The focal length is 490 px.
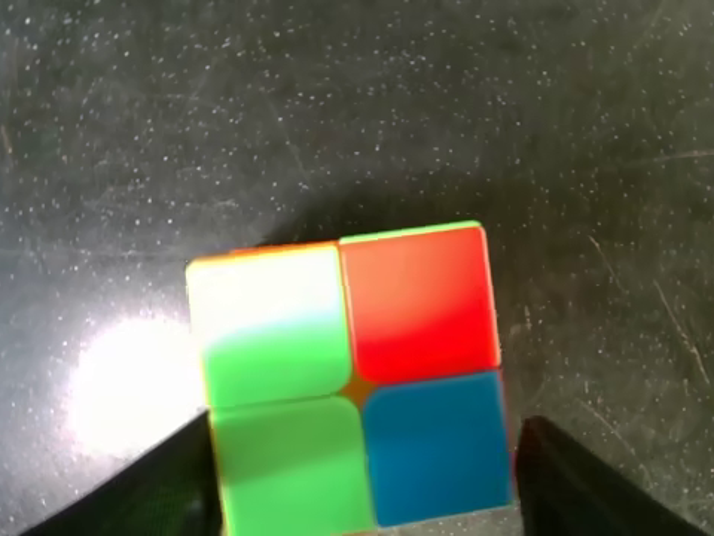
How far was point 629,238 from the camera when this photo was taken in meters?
0.131

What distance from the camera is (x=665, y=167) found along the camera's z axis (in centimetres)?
13.0

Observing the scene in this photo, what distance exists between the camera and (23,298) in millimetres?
128

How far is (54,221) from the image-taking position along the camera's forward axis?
128 millimetres

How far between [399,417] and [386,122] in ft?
0.261

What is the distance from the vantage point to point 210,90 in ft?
0.419

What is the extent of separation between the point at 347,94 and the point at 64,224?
0.264 feet

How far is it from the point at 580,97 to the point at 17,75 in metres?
0.147

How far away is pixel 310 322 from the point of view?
0.079 m

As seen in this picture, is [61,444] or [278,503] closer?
[278,503]

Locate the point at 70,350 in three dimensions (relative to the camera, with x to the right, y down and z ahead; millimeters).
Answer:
(-74, 22, 129)

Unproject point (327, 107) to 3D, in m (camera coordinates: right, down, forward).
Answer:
(-0.007, -0.042, 0.128)

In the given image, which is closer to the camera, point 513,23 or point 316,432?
point 316,432

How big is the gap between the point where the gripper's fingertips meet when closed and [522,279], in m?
0.059

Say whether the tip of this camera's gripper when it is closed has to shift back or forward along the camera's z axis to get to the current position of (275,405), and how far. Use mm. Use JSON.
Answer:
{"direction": "back", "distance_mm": 20}

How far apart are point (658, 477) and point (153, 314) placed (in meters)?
0.147

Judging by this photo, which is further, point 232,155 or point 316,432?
point 232,155

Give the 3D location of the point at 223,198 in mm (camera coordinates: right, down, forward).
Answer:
(-35, -18, 128)

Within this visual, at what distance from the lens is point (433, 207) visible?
0.129 meters

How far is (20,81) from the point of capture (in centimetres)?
12.6

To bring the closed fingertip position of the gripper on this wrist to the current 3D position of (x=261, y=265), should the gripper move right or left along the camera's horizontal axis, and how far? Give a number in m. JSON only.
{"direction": "left", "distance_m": 0.019}

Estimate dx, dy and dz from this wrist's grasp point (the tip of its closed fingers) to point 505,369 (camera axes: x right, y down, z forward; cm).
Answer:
(3.6, -0.4, 3.3)

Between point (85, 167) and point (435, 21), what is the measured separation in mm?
98

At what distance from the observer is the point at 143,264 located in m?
0.128
